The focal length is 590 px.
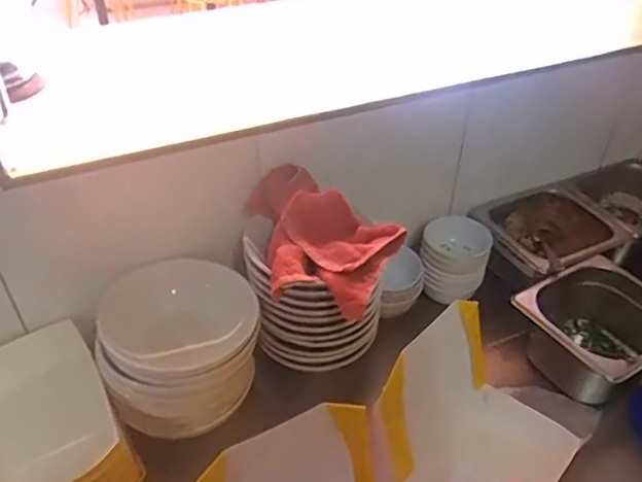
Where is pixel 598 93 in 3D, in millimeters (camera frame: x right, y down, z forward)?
(415, -221, 886)

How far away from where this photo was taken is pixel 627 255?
850mm

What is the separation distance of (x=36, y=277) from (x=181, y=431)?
0.235 meters

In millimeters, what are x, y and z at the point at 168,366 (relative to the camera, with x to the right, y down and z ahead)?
(-158, 129, 612)

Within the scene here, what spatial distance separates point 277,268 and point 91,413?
30.2 centimetres

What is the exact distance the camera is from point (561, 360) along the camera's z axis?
2.480 feet

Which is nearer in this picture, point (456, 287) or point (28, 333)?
point (28, 333)

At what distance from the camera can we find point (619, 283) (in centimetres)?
77.6

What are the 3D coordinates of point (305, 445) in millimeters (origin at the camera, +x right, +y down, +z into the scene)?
(-14, 183, 531)

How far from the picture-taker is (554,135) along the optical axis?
0.963m

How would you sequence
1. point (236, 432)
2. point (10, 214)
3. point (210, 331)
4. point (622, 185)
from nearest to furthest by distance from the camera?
point (10, 214) < point (210, 331) < point (236, 432) < point (622, 185)

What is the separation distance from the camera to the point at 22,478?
0.592 m

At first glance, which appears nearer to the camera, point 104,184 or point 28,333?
point 104,184

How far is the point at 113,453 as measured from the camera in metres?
0.589

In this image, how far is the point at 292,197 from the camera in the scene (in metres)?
0.692

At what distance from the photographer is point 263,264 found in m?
0.649

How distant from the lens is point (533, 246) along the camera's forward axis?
834 mm

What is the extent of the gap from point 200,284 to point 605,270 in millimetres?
525

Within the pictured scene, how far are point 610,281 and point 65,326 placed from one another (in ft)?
2.271

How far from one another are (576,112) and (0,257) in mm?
822

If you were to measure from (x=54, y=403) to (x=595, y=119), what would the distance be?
0.872 meters

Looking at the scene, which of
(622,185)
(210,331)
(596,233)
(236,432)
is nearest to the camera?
(210,331)

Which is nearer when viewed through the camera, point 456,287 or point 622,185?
point 456,287
